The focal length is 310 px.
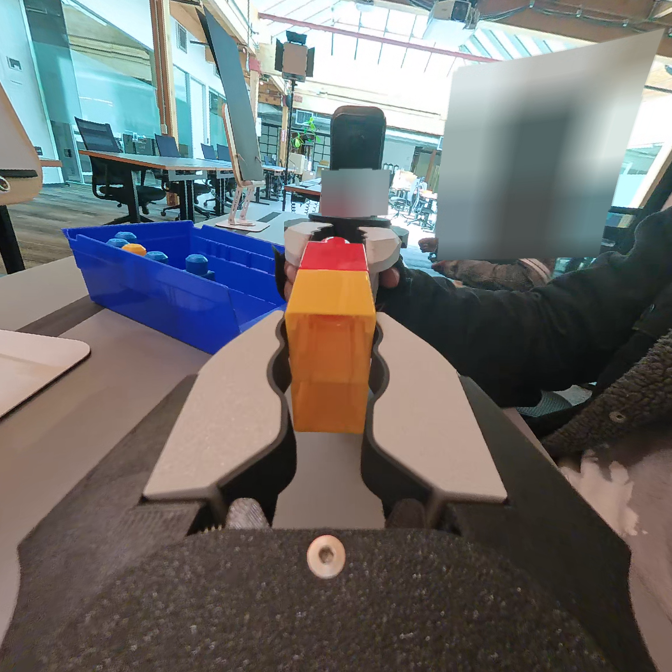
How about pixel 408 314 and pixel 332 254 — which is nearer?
pixel 332 254

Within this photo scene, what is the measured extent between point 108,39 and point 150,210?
3110mm

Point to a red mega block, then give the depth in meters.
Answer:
(332, 256), 0.147 meters

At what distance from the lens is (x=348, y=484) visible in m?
0.26

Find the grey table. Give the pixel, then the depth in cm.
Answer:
(91,444), 25.0 cm

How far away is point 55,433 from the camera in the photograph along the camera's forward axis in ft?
0.83

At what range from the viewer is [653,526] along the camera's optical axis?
0.24 m

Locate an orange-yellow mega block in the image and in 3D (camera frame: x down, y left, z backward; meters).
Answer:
(330,355), at (0.007, 0.002, -0.114)

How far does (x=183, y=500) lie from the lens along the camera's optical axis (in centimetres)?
6.0

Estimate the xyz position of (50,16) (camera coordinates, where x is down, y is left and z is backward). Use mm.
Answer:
(-4347, 3896, -4289)

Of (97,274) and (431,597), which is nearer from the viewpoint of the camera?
(431,597)

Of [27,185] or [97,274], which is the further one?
[97,274]

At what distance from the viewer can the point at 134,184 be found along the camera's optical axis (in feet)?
9.56

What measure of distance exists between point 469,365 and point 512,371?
0.176ft

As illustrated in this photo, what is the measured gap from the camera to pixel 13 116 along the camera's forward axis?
30.1cm

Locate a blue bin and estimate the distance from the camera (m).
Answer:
[168,290], 0.364 m

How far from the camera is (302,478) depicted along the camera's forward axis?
0.25 m

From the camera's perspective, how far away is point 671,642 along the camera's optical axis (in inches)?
7.62

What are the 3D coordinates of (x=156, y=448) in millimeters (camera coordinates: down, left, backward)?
(25, 40, -69)

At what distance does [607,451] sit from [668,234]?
0.737 ft

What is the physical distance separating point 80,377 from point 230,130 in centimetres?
97.8
